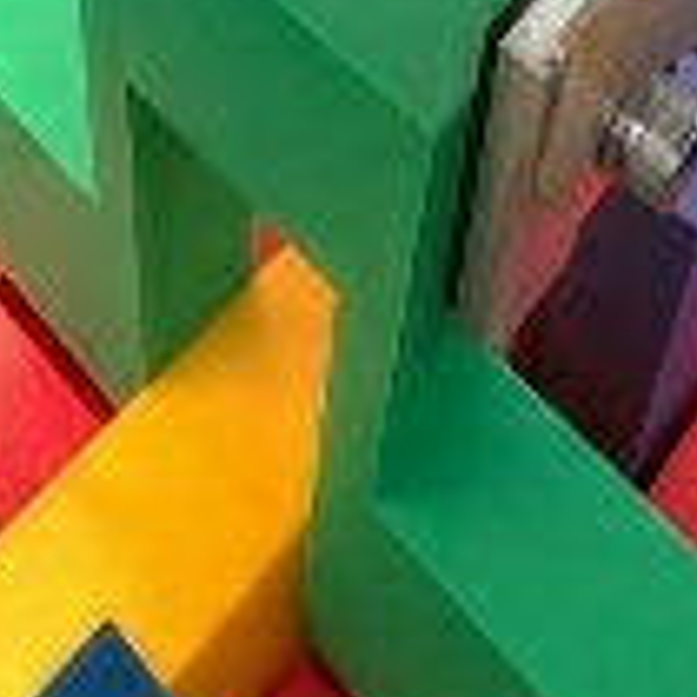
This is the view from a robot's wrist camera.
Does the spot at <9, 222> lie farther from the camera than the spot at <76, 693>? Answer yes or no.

Yes

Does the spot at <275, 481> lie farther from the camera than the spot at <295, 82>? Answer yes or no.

Yes

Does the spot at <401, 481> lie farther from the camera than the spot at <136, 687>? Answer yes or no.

Yes

